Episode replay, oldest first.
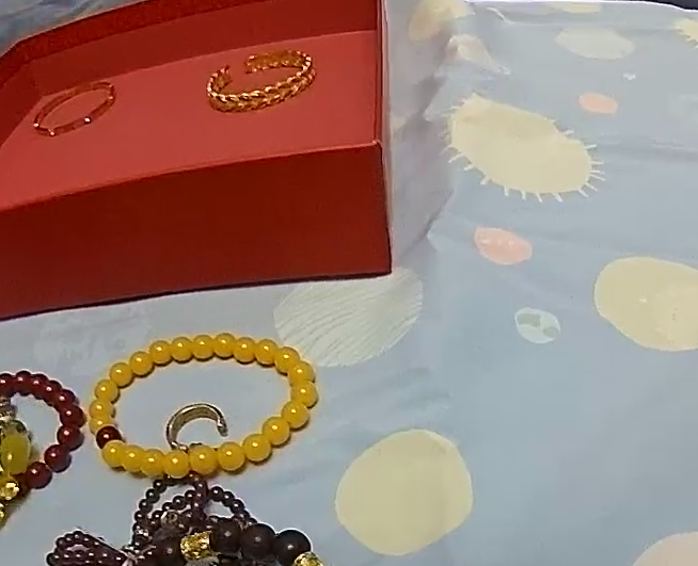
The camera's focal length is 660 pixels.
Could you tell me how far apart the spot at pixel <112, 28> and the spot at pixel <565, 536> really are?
Estimated: 15.6 in.

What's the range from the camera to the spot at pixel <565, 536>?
Depth: 5.6 in.

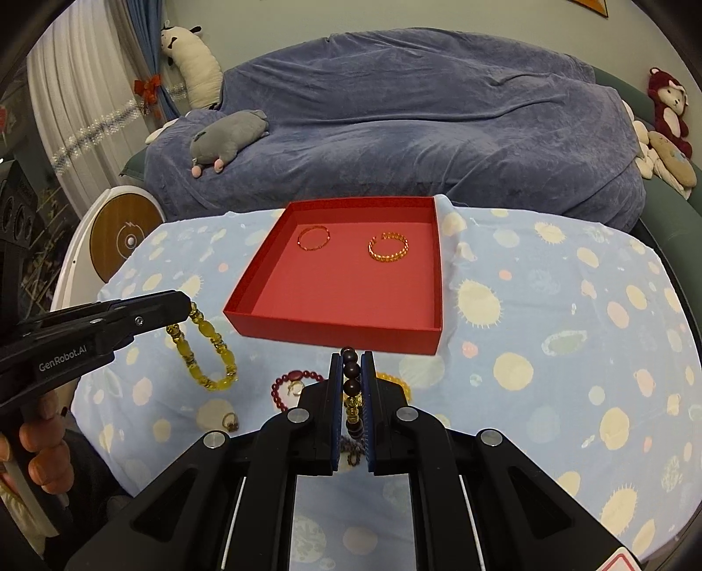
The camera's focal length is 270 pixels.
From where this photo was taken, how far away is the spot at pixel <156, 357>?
It's 12.7 in away.

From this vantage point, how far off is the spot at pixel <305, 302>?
13.8 in, roughly.

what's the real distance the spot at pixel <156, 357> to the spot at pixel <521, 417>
~18.7 in

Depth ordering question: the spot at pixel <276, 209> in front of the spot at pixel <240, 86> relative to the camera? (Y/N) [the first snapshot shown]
Y.

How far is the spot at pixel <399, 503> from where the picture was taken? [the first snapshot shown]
Maybe 6.1 in.

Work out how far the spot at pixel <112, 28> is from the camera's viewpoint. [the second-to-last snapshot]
About 15.5 in from the camera.

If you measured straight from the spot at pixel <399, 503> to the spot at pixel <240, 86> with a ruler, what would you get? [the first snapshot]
About 10.7 in, straight-line.

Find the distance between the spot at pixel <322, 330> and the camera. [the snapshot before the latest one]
The spot at pixel <322, 330> sits about 8.0 in away.

